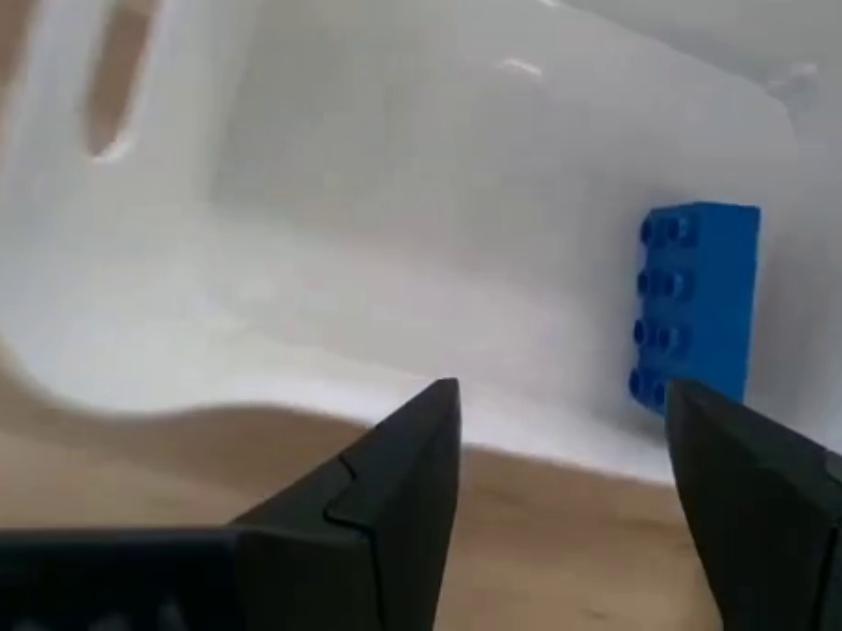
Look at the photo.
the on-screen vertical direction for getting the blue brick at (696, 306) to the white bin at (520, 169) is up
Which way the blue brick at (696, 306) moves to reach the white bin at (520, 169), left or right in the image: left.
